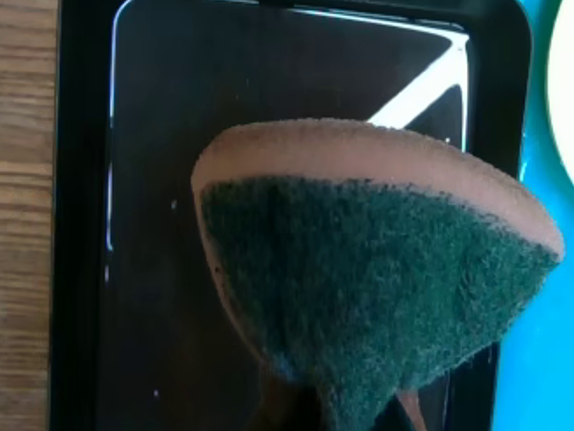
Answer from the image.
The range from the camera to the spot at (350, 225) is 7 cm.
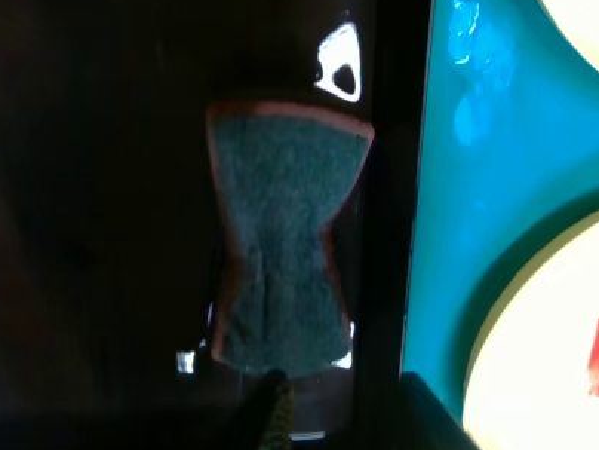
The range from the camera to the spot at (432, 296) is 19 cm.
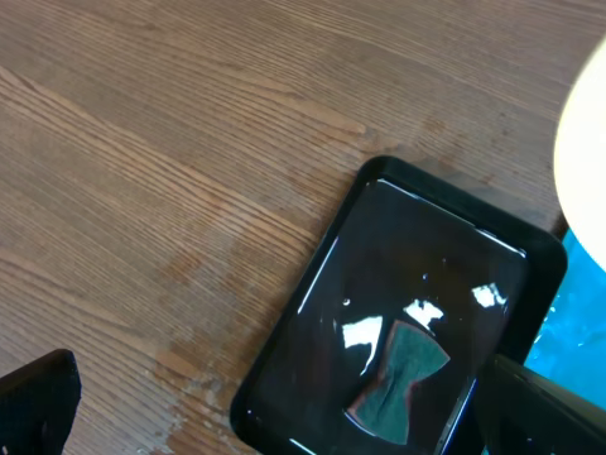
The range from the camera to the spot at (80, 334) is 38 cm.
